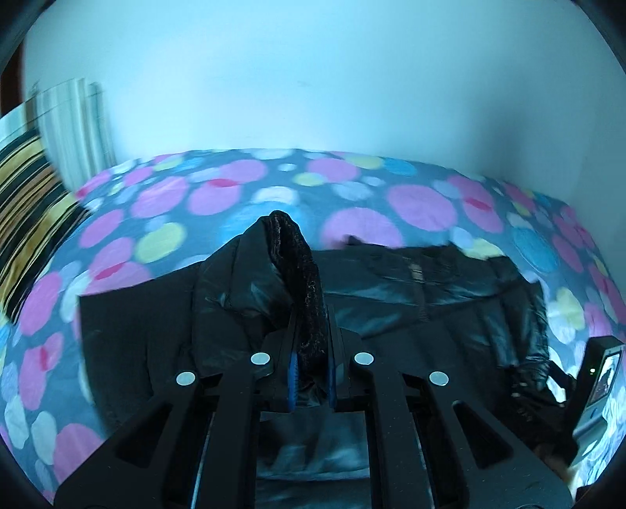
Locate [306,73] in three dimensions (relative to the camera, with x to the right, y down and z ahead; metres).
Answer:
(-0.018, -0.459, 0.490)

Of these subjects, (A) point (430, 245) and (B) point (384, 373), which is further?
(A) point (430, 245)

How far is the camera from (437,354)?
0.222 m

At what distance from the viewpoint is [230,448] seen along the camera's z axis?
39mm

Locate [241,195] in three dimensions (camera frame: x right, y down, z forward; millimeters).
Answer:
(-147, -116, 462)

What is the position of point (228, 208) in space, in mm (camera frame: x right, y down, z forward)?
(-163, -84, 433)

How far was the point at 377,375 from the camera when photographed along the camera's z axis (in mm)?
66

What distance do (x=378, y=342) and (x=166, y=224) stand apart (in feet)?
1.382

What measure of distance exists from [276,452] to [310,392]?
11.2cm

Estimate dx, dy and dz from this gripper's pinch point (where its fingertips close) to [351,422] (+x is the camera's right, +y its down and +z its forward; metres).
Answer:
(0.033, 0.111, 0.038)

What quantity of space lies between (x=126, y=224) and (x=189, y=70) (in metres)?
0.471

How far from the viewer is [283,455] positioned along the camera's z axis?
14.2 centimetres

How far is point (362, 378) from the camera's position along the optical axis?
0.227 ft

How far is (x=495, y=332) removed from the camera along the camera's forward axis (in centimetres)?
22.8

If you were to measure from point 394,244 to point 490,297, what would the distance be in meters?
0.176

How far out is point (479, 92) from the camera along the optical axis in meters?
0.436

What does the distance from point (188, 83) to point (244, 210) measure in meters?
0.487

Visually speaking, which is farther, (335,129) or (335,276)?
(335,129)

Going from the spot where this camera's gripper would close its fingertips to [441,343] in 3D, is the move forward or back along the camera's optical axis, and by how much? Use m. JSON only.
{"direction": "forward", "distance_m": 0.101}

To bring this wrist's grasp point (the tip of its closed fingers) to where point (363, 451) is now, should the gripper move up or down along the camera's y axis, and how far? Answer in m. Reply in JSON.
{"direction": "down", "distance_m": 0.130}

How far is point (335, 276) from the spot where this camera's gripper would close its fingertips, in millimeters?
157

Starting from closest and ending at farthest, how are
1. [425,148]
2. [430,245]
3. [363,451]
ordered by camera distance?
[363,451] < [430,245] < [425,148]

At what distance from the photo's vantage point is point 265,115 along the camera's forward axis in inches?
22.80

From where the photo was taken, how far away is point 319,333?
9.4 centimetres

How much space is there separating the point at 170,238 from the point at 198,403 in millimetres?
395

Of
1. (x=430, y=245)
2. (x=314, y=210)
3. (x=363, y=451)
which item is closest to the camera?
(x=363, y=451)
